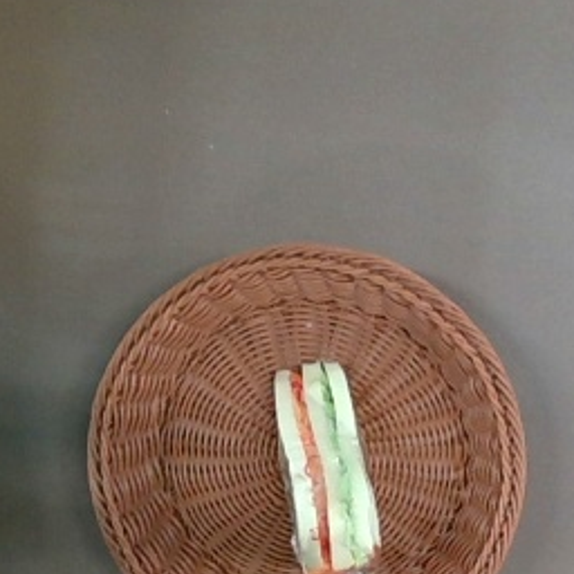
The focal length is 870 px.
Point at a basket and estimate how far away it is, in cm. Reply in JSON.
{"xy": [176, 447], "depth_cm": 62.6}
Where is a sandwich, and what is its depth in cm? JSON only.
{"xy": [323, 474], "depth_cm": 53.8}
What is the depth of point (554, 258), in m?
0.609
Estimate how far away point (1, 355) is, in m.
0.627
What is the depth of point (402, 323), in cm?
59.5
